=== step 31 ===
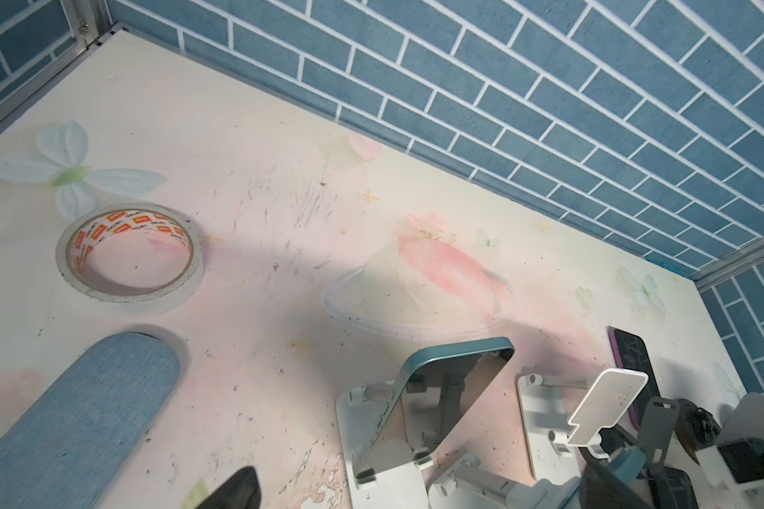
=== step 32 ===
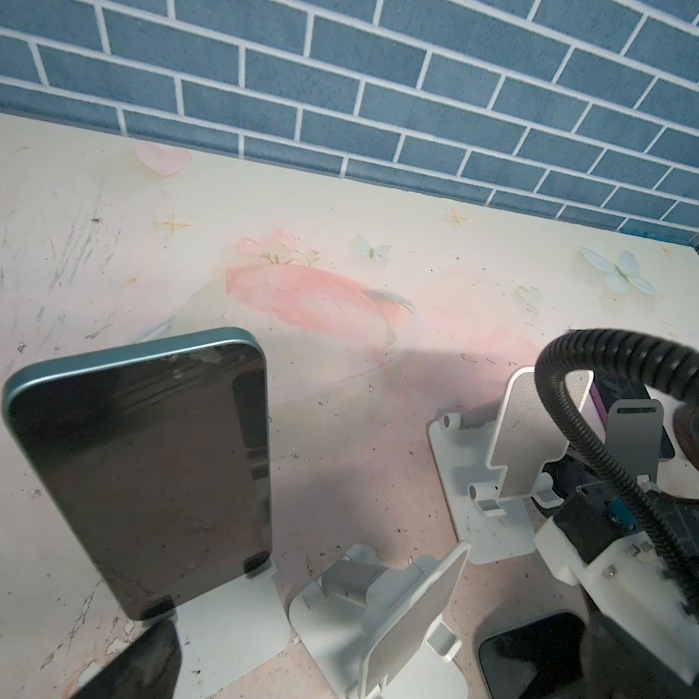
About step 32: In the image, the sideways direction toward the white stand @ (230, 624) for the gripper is left.
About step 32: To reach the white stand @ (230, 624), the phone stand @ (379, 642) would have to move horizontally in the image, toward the left.
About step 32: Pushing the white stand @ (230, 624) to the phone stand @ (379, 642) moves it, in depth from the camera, closer
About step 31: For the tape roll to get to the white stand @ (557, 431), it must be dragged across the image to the right.
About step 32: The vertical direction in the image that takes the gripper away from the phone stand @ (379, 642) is up.
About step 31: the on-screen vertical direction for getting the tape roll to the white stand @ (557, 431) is down
